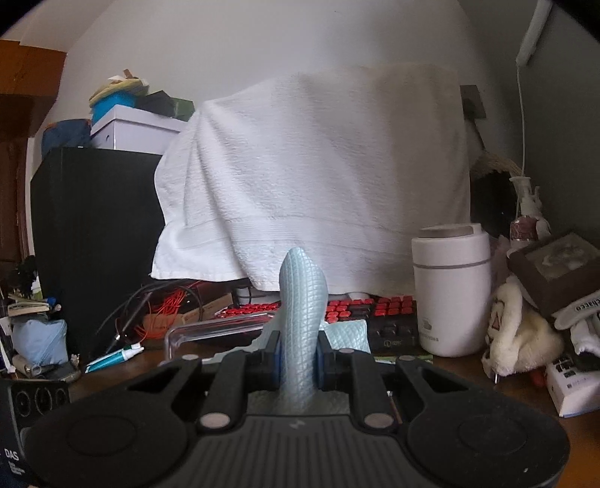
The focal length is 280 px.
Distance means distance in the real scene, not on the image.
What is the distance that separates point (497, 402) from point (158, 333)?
20.77 inches

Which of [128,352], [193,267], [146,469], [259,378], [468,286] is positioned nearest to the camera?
[146,469]

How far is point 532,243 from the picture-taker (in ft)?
0.890

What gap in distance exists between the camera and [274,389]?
9.3cm

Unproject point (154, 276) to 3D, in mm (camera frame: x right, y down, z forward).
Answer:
(-269, 6, 474)

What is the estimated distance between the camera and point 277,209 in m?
0.463

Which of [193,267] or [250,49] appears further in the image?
[250,49]

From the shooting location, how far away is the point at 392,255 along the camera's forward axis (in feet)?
1.471

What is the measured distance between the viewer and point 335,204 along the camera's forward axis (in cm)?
45.4

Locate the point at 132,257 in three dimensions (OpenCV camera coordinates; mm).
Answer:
(-336, -32, 495)

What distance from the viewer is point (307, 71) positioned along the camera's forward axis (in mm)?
419

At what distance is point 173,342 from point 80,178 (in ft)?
1.385

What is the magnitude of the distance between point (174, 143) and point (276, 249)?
13.56 inches

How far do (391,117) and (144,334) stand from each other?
591 mm

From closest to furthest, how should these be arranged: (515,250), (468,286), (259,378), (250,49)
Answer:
1. (259,378)
2. (468,286)
3. (515,250)
4. (250,49)

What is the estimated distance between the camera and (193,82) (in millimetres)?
684

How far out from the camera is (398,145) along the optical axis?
397 mm

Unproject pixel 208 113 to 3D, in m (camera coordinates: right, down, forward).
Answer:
(-0.180, -0.318, 0.471)

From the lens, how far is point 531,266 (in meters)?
0.226

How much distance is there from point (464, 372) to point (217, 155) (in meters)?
0.502

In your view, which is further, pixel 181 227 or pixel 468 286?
pixel 181 227

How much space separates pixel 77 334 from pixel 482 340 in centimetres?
60.7

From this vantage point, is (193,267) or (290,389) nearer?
(290,389)
